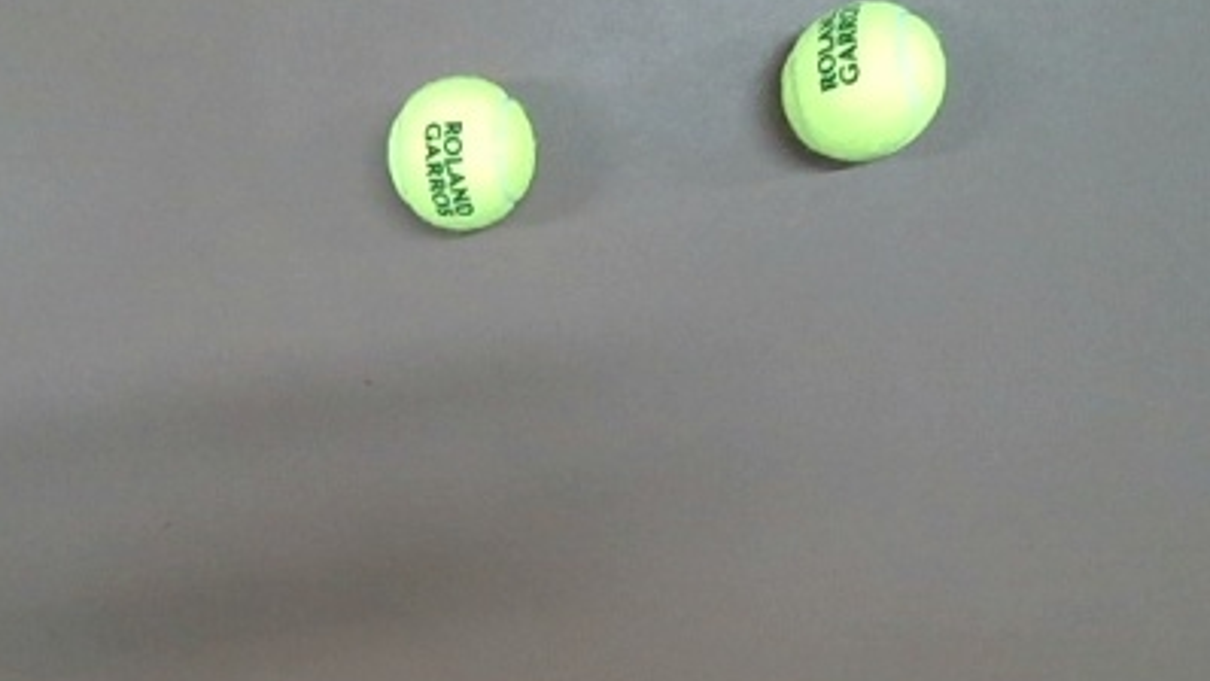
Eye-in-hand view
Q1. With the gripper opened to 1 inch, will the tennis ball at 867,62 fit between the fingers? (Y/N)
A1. N

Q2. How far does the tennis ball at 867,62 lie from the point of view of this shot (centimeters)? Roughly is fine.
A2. 49 centimeters

